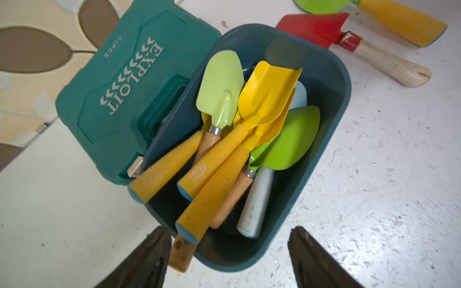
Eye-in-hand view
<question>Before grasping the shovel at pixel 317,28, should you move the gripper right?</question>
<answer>yes</answer>
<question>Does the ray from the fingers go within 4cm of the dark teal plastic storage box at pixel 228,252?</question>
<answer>no</answer>
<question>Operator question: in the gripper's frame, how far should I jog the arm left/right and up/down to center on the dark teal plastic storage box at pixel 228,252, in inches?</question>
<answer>0.1in left / 3.5in down</answer>
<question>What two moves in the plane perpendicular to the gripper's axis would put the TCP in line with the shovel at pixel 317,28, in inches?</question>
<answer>4.9in right / 4.8in up</answer>
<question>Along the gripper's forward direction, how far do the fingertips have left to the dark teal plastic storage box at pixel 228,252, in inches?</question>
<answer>1.7in</answer>
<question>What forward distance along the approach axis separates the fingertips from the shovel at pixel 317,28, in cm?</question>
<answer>21.0cm</answer>
